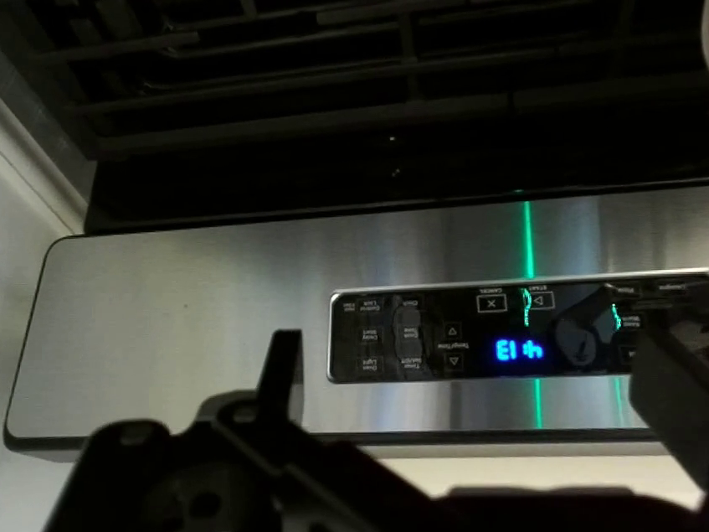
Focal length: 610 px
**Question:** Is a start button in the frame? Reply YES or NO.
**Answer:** YES

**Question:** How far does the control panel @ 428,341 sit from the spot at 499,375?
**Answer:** 2.0 in

